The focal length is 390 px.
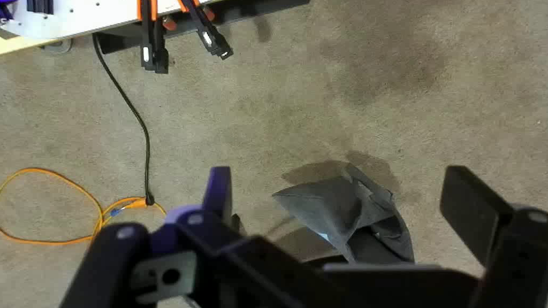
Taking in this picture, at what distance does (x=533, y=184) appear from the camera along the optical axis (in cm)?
142.1

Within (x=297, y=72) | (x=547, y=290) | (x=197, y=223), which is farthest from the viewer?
(x=297, y=72)

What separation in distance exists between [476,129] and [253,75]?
2.607ft

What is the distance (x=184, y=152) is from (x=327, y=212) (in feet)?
2.17

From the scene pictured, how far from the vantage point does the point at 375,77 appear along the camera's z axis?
4.375 feet

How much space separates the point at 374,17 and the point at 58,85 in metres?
1.09

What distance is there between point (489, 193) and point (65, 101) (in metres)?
1.45

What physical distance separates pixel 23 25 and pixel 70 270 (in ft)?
3.82

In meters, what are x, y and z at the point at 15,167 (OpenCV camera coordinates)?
(-0.921, 0.049, 1.381)

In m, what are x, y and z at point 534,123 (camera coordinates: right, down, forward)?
(0.904, -0.107, 1.378)

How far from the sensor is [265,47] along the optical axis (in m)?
1.30

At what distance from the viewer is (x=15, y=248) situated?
1.45 m

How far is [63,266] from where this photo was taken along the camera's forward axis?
1.46 meters

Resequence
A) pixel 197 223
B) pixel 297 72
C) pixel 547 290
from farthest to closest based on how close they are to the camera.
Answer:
pixel 297 72 > pixel 197 223 > pixel 547 290

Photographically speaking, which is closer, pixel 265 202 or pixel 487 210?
pixel 487 210

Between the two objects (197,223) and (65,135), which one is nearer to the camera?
(197,223)

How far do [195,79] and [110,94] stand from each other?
29.5cm

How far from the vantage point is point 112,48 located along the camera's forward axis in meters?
1.25

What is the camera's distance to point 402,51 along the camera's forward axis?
131.8 centimetres

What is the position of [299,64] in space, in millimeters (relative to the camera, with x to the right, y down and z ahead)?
(85, -302, 1318)

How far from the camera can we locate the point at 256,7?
1241 mm

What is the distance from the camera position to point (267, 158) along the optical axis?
137.7 centimetres

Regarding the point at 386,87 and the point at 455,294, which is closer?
the point at 455,294
